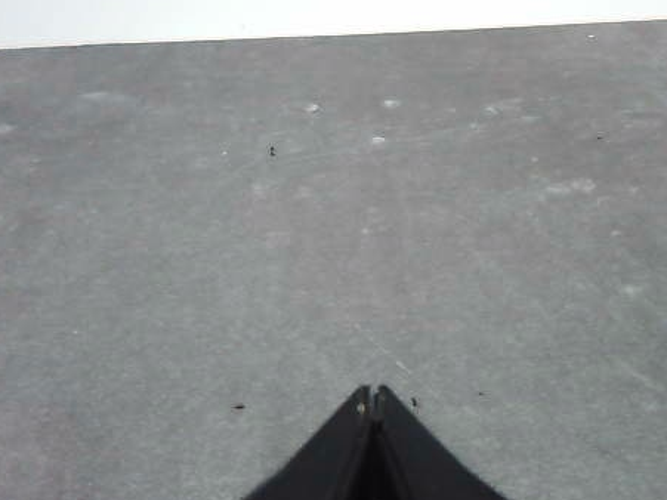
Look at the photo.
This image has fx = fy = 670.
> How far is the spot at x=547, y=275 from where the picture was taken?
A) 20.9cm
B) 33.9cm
B
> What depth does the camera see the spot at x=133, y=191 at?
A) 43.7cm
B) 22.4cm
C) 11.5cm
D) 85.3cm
A
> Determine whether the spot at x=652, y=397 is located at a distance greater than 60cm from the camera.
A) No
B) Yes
A
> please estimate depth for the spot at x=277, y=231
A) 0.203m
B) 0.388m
B
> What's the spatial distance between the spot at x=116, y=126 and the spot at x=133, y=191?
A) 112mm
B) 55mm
A
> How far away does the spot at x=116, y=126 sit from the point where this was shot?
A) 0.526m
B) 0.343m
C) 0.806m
A
